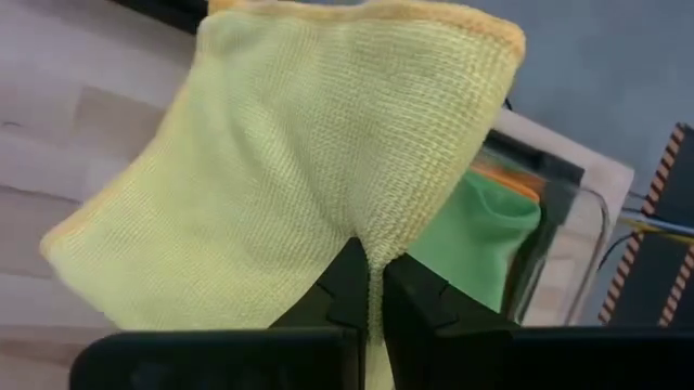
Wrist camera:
the surface at (422, 196) distance from lens:
89 mm
the yellow towel at (316, 163) distance from lens:
116 mm
the surface at (129, 42) distance from lens:
223 mm
the surface at (80, 43) distance from lens:
215 mm
the surface at (493, 186) distance from lens:
303 mm
the surface at (140, 111) distance from lens:
232 mm
the surface at (484, 61) camera depth:
81 mm
